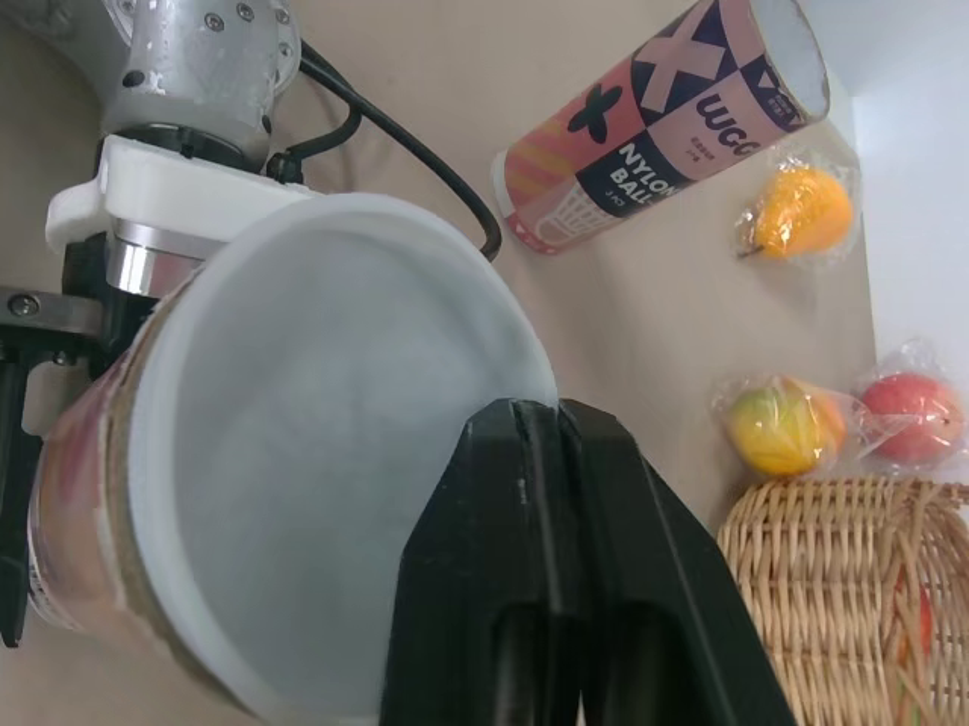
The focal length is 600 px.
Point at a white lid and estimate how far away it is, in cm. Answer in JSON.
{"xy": [321, 366], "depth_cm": 10.2}
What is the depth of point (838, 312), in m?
0.583
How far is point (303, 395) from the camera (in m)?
0.102
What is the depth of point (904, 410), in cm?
51.5
